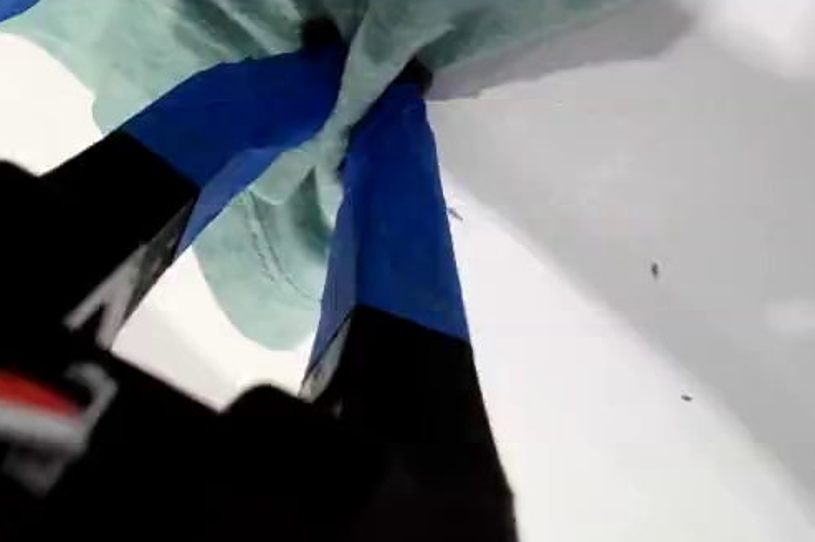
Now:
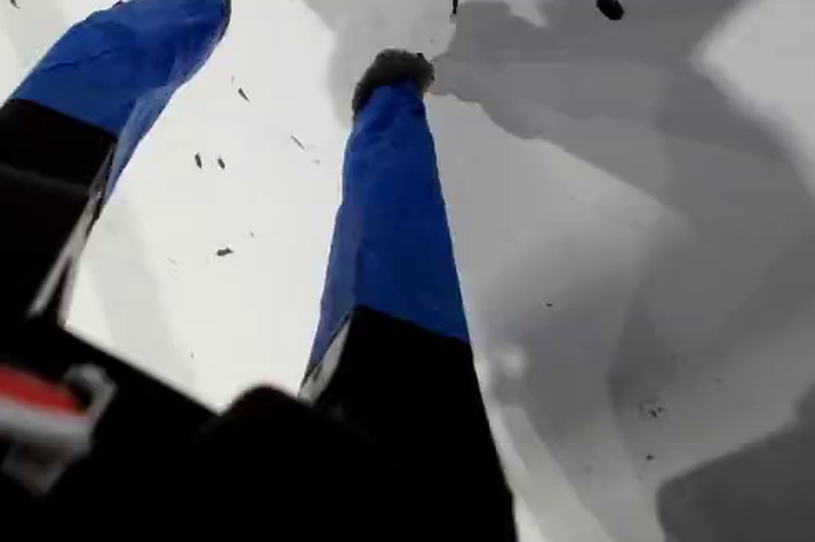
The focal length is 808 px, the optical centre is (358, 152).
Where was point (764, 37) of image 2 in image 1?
out of view
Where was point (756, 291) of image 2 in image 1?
out of view
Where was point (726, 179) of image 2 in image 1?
out of view
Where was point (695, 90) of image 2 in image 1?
out of view
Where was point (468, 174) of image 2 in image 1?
out of view
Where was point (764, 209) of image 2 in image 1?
out of view
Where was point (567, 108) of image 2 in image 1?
out of view
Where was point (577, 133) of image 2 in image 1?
out of view
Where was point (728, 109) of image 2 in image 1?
out of view
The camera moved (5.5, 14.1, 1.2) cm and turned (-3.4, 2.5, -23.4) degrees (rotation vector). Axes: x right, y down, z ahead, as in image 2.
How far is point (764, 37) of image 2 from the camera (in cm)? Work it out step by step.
In image 1: out of view, so can't triangulate
Depth ≈ 12.4 cm
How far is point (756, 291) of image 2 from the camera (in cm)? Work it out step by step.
In image 1: out of view, so can't triangulate
Depth ≈ 14.0 cm
